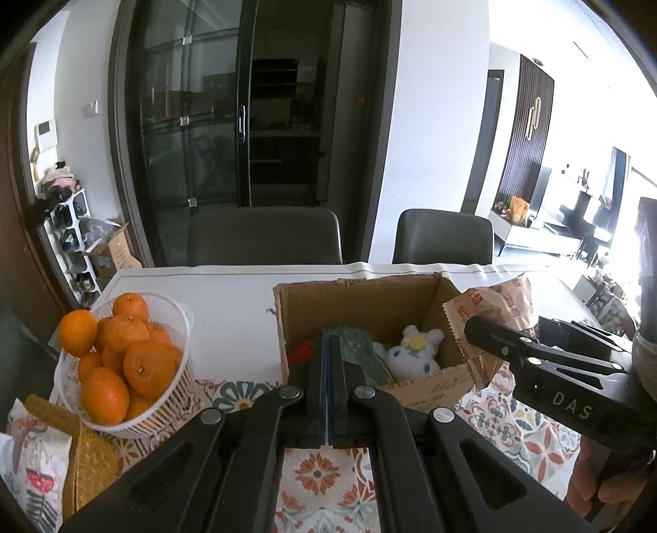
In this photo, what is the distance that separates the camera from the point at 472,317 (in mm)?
143

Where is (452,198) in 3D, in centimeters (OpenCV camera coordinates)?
(81.1, -51.9, 141.6)

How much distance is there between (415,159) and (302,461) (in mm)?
1445

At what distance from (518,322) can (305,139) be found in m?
3.156

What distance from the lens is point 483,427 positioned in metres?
0.286

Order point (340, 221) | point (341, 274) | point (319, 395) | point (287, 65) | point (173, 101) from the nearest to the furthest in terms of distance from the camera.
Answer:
1. point (319, 395)
2. point (341, 274)
3. point (173, 101)
4. point (340, 221)
5. point (287, 65)

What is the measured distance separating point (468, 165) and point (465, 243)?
3.166 ft

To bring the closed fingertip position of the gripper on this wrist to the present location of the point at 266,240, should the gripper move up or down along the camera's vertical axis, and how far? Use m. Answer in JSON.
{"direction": "up", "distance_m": 0.124}

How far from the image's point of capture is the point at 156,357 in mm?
236

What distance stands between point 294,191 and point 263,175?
1.552ft

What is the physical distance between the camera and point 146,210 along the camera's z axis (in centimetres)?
128.5

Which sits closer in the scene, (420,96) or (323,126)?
(420,96)

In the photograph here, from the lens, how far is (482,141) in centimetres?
227.8

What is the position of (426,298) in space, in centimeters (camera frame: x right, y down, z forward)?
(15.0, 2.9, 35.3)

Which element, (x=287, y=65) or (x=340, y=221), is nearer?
(x=340, y=221)

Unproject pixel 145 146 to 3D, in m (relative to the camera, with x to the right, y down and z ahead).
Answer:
(-1.071, -0.787, 1.057)

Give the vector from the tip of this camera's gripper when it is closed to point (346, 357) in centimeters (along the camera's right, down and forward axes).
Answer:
(2.5, 5.8, 15.8)

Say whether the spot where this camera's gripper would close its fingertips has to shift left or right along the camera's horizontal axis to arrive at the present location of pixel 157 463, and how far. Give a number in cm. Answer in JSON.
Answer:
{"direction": "left", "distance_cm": 4.3}

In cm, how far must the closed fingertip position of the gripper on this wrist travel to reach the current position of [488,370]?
11.0

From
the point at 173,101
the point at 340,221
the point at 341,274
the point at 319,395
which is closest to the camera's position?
the point at 319,395

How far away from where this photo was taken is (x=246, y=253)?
0.571m

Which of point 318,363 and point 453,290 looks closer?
point 318,363

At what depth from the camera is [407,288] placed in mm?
332

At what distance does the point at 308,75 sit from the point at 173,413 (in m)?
3.351

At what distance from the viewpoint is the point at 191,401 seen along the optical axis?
30.1 cm

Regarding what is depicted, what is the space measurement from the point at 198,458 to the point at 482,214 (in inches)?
127.67

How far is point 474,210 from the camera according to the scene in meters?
2.685
